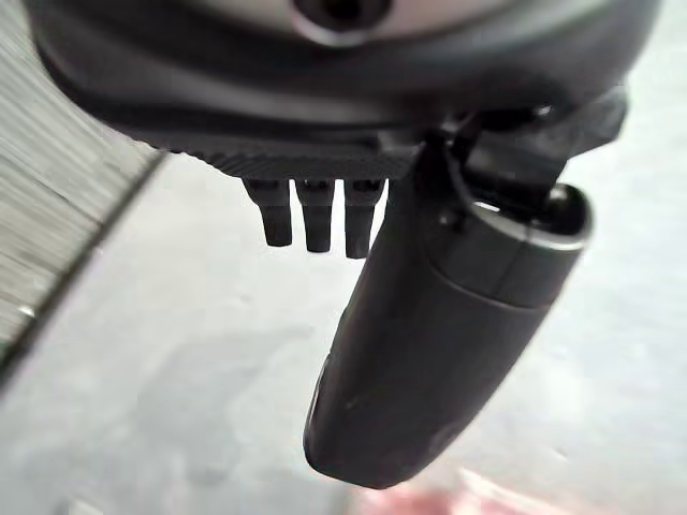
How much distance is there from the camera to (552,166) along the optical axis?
0.180 ft

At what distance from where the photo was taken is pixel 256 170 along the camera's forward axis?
0.08 meters

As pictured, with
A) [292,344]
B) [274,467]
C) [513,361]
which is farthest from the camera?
[292,344]

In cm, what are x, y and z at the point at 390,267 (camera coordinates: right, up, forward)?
(1.0, 0.0, 6.8)

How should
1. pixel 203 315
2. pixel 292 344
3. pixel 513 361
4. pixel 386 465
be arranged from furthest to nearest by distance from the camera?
pixel 203 315
pixel 292 344
pixel 386 465
pixel 513 361

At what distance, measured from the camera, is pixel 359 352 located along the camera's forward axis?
0.08 m

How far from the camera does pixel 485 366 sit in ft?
0.22

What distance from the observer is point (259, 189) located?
0.384 ft

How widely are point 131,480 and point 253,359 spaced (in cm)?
14.4

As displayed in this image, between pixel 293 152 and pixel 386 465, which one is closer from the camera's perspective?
pixel 293 152

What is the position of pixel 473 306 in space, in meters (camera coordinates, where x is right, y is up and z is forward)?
(0.024, -0.007, 0.060)

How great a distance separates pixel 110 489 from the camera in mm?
290

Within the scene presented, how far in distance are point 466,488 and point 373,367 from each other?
18.3cm

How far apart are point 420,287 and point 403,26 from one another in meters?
0.04

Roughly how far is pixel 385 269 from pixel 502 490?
0.678ft

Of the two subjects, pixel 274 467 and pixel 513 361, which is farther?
pixel 274 467

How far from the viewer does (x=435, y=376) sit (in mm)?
72

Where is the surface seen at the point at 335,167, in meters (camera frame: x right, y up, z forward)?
(-0.002, 0.023, 0.075)

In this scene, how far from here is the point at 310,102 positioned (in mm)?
50

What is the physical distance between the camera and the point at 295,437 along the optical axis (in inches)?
10.22

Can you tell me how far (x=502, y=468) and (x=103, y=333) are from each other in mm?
458

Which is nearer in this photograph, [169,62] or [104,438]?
[169,62]

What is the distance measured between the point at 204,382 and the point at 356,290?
0.29 m
